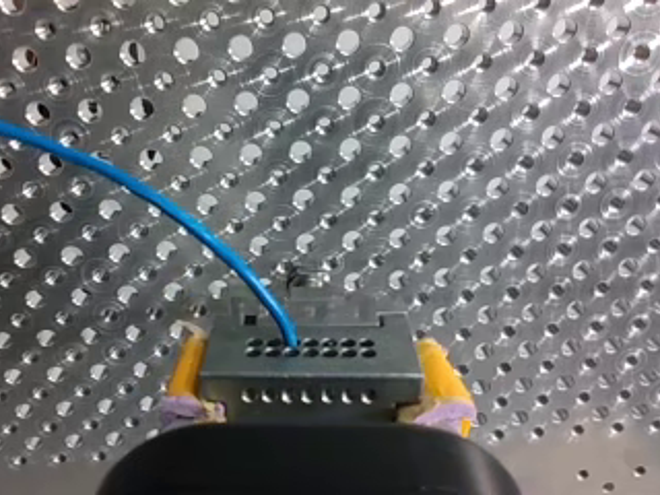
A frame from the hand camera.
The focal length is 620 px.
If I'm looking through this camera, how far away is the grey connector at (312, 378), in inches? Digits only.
5.1

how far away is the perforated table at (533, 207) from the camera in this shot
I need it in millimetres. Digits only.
265

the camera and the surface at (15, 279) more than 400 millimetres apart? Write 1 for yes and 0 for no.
0

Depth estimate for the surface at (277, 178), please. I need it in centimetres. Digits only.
25.5

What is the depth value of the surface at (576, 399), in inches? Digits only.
12.1

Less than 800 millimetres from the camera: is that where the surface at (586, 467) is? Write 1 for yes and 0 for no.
1

